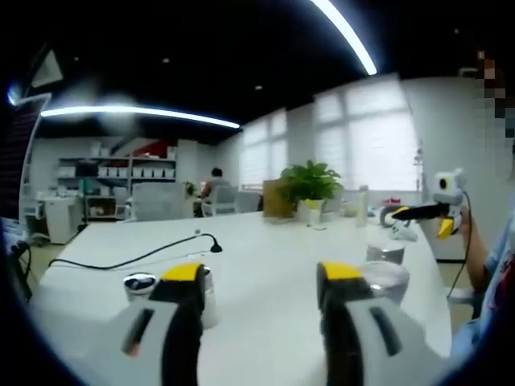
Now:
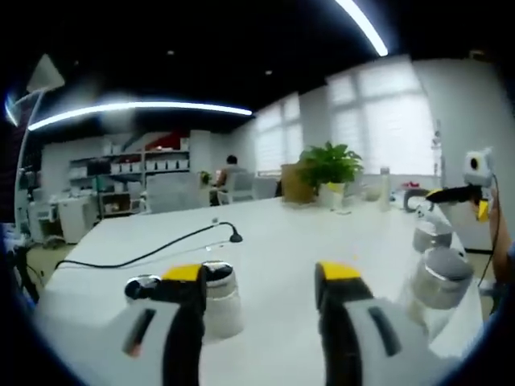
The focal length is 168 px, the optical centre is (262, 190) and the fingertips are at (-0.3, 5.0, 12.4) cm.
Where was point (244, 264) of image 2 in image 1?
[224, 271]
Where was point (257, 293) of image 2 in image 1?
[233, 295]
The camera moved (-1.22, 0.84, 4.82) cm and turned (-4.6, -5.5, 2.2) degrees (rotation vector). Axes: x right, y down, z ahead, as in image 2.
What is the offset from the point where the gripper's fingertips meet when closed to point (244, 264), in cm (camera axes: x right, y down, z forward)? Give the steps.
Match in image 1: (224, 271)
Lens distortion: small
Without the rotation = (224, 271) rotated by (4.6, 5.5, -2.2) degrees = (244, 255)
Shift in y = 255 − 264 = -9 px, too small to triangulate
Estimated depth ≈ 33.1 cm
Right of the camera ≈ -3.8 cm
Down from the camera ≈ 15.5 cm
From the fingertips = (right, down, depth) − fingertips = (-3.8, 15.5, 33.1) − (-0.3, 5.0, 12.4) = (-3.5, 10.5, 20.7) cm
Would closing now pinch that exact spot? no
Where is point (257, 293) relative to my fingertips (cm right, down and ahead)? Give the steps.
Match in image 1: (233, 295)
Lens distortion: too large to triangulate
Estimated depth ≈ 23.3 cm
Right of the camera ≈ -0.8 cm
Down from the camera ≈ 16.4 cm
From the fingertips = (right, down, depth) − fingertips = (-0.8, 16.4, 23.3) − (-0.3, 5.0, 12.4) = (-0.5, 11.4, 10.9) cm
Would closing now pinch that exact spot? no
